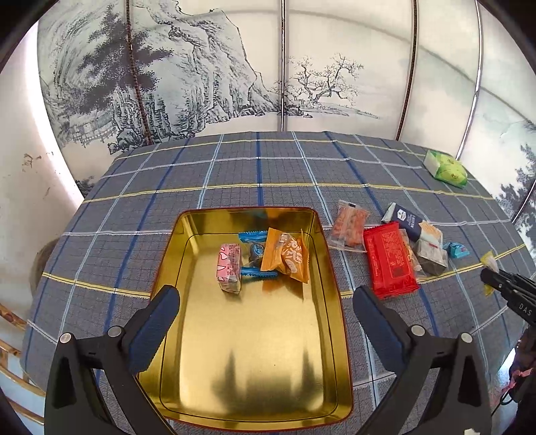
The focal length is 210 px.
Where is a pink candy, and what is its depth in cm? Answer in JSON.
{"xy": [228, 268], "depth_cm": 21.5}
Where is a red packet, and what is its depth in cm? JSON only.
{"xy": [389, 259], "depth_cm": 23.0}
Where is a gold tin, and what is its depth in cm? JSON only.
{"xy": [201, 301], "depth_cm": 22.0}
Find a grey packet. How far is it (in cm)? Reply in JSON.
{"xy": [430, 256], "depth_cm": 22.3}
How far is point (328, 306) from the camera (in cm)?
19.8
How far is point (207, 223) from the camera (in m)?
0.274
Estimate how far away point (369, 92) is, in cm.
56.9
